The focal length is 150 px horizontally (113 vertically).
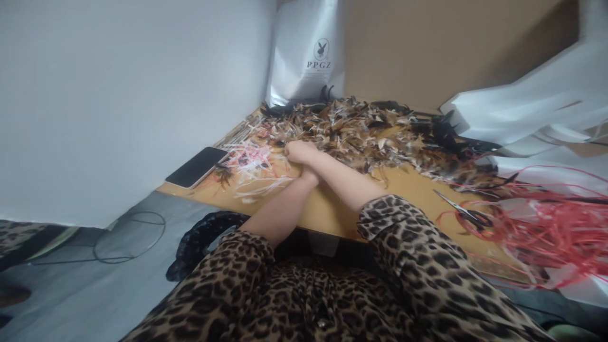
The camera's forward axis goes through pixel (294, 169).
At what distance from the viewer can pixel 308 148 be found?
34.7 centimetres

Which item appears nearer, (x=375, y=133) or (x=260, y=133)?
(x=375, y=133)

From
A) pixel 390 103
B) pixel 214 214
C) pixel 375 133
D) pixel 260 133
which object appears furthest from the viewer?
pixel 214 214

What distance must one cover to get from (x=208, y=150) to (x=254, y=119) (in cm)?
24.5

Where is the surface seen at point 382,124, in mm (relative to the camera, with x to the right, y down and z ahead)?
(250, -170, 427)

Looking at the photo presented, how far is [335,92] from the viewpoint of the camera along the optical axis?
57.8cm

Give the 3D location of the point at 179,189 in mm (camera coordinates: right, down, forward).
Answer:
(-280, 63, 363)

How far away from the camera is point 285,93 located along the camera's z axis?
0.547 meters

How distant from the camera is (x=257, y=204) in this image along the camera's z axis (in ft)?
1.137

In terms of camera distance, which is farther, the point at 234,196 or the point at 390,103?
the point at 390,103

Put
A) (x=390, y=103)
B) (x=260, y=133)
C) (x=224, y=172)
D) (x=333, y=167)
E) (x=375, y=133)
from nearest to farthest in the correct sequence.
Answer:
(x=333, y=167) < (x=224, y=172) < (x=375, y=133) < (x=260, y=133) < (x=390, y=103)

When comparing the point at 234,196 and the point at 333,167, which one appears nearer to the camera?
the point at 333,167

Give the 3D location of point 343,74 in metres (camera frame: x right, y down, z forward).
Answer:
(0.180, -0.468, 0.556)

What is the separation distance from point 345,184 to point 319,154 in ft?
0.342

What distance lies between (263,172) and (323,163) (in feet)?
0.599

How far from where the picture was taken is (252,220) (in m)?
0.273

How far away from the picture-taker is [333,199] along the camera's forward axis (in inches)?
14.63

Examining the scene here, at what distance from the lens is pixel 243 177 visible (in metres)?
0.394

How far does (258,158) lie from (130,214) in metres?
1.119

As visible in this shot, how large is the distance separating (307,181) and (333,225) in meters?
0.141

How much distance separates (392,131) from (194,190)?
0.549 metres

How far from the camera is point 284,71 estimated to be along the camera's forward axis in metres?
0.495

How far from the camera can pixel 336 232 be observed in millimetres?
320
